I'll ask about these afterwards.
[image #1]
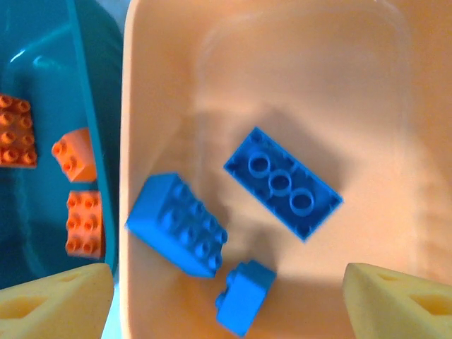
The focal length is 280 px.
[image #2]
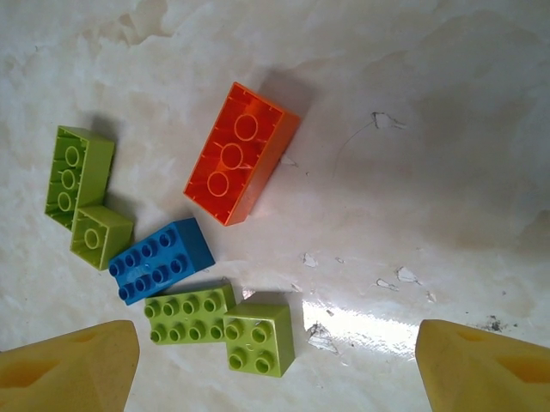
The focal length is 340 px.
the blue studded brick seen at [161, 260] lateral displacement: left 2.6 inches
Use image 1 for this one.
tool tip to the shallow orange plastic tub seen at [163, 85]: 4.8 inches
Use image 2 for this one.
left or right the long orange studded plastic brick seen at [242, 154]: left
